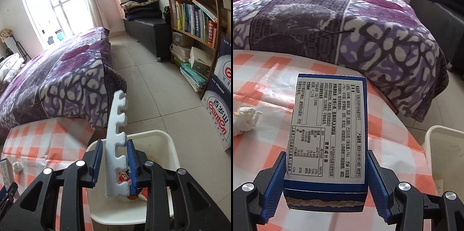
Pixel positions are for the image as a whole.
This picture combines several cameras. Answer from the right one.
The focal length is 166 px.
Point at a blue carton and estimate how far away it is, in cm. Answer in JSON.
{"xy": [330, 132], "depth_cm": 11.1}
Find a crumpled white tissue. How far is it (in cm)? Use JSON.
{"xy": [240, 121], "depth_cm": 22.1}
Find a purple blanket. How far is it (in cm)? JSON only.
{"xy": [303, 17], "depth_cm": 36.9}
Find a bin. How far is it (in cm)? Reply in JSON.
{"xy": [461, 167], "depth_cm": 32.2}
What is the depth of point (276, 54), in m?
0.394
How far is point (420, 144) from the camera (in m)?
0.546
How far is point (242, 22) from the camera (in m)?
0.391
